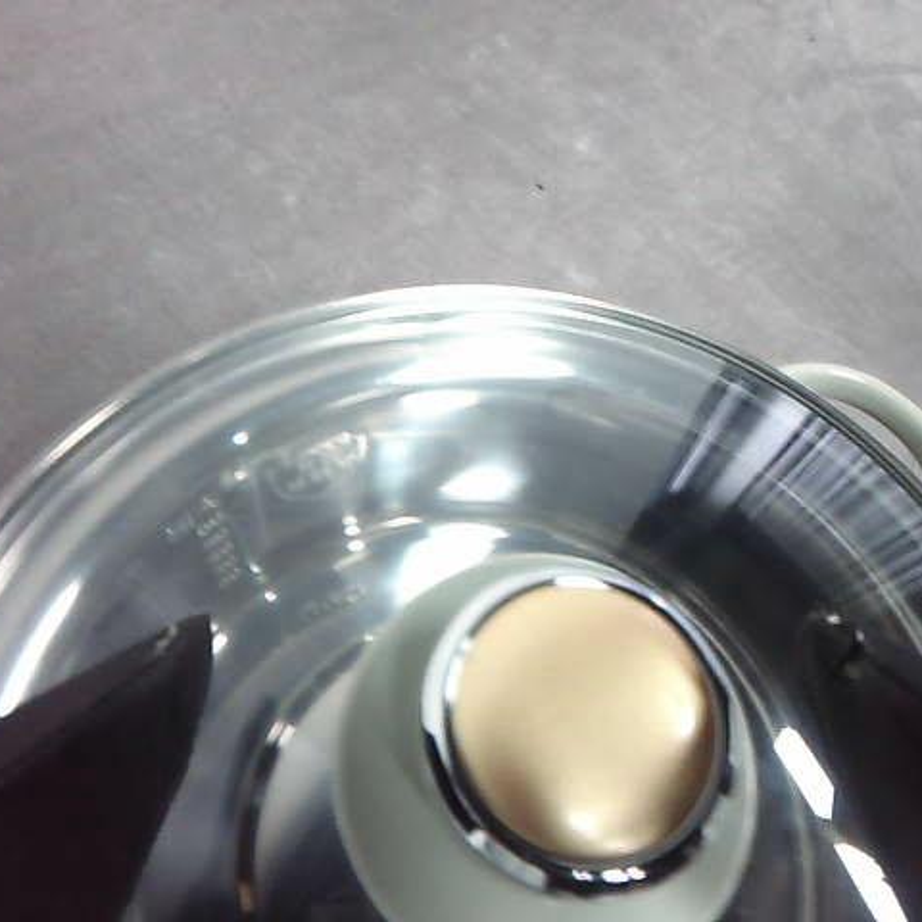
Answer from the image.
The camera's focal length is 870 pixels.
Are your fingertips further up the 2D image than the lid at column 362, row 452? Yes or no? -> no
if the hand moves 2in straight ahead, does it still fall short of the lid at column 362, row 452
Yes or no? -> yes
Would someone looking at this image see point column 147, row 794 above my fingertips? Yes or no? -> no
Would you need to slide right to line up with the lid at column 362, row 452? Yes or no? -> no
